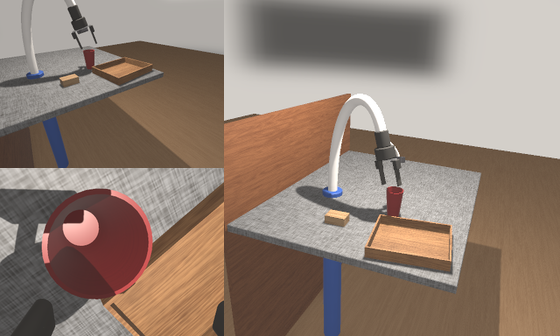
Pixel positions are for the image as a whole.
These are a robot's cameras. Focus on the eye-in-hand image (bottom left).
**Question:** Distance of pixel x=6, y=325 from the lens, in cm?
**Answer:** I'd say 21.5 cm.

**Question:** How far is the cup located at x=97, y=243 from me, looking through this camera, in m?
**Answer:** 0.202 m, roughly.

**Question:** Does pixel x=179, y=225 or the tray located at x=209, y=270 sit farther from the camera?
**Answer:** The tray located at x=209, y=270, by depth.

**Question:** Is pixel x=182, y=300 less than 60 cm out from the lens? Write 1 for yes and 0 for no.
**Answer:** 1

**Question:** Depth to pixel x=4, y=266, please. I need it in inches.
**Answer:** Roughly 7.8 in.

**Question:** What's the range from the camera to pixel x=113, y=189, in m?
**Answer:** Roughly 0.212 m from the viewpoint.

